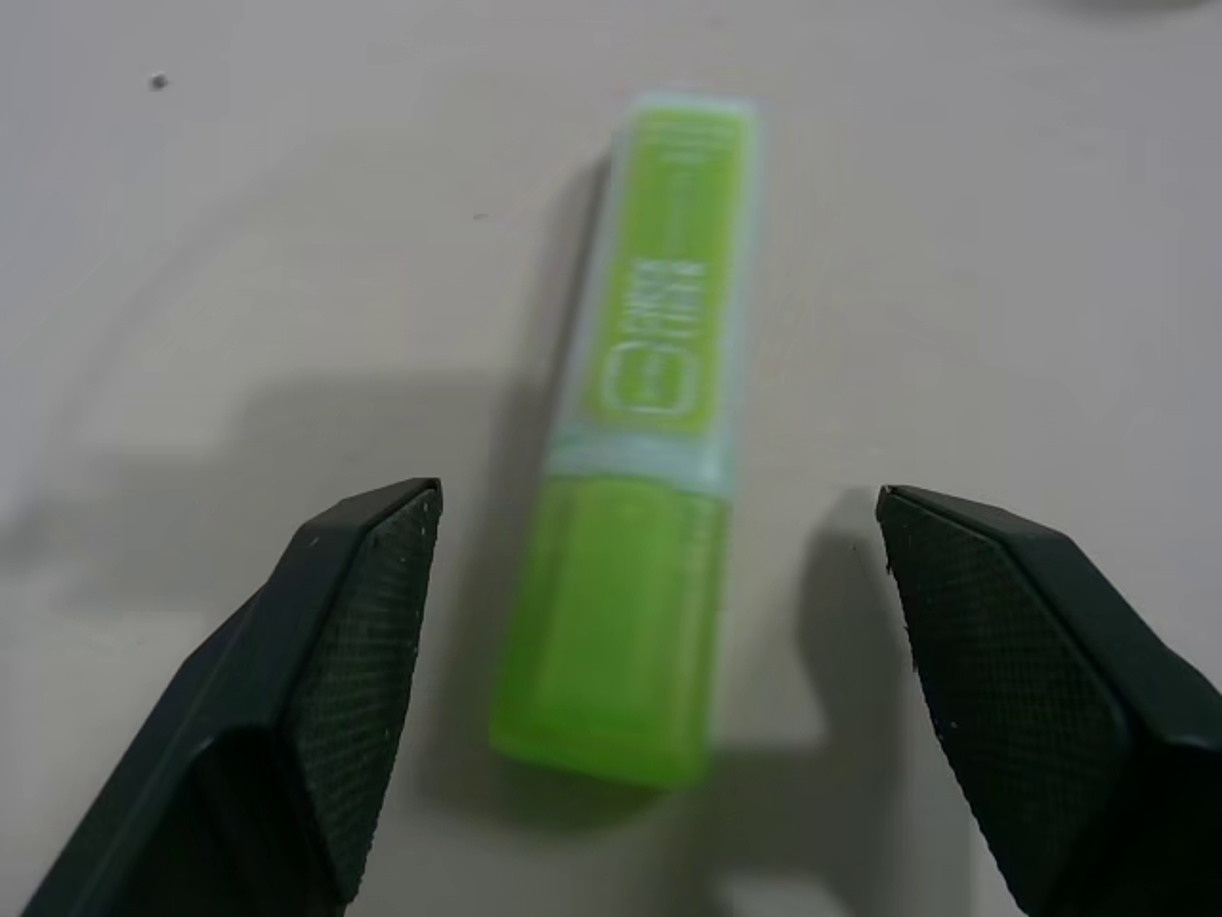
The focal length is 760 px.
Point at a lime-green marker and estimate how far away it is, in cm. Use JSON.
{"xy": [604, 686], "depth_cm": 8.2}
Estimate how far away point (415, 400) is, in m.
0.117
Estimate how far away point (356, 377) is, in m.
0.118
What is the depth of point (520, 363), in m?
0.120
